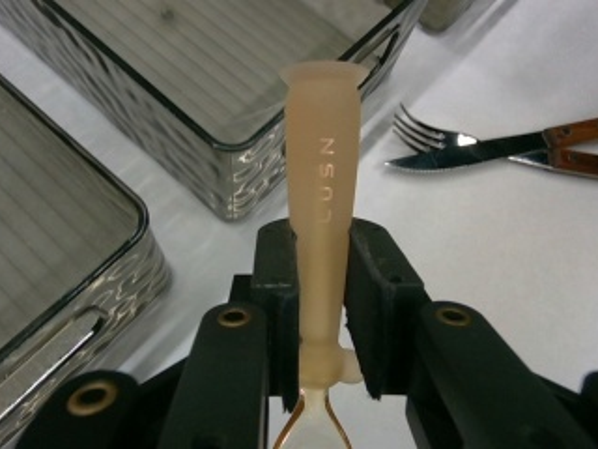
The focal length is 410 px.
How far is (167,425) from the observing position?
4.7 centimetres

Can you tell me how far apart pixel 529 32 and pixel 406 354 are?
1.011 ft

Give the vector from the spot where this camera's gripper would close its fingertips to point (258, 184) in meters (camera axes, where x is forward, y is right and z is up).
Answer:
(0.076, -0.025, 0.026)

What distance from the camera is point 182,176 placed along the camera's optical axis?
0.20 m

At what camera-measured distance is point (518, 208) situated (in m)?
0.24

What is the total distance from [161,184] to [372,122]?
129mm

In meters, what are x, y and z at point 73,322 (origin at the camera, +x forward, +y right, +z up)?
(0.131, -0.074, -0.032)

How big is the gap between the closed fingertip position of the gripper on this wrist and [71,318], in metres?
0.08

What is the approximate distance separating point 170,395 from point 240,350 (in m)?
0.01

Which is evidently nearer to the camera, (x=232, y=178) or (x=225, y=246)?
(x=232, y=178)

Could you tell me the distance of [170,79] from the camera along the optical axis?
0.24 m

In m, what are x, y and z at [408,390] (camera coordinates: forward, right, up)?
(0.078, 0.021, -0.032)

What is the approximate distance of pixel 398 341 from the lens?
7.4 cm

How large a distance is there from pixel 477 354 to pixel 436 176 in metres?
0.19

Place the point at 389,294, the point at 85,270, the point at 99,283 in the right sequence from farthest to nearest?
1. the point at 85,270
2. the point at 99,283
3. the point at 389,294

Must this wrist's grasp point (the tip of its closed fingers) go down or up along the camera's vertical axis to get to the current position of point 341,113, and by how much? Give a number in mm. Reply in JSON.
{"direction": "up", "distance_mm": 29}

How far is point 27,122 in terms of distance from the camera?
0.698 ft

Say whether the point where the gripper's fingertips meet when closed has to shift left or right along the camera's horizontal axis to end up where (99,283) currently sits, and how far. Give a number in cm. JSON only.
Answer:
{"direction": "left", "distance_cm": 6.9}

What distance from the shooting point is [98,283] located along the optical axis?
12.5 centimetres

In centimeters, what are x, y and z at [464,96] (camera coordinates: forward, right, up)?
(26.5, 10.7, 8.3)

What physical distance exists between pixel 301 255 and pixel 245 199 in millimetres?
112

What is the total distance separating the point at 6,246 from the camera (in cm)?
19.0

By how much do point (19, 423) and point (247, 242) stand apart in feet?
0.40

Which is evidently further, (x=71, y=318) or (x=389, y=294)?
(x=71, y=318)

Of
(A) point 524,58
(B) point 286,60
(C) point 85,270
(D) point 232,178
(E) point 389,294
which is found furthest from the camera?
(A) point 524,58

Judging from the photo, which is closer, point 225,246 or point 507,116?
point 225,246

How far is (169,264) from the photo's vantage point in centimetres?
20.1
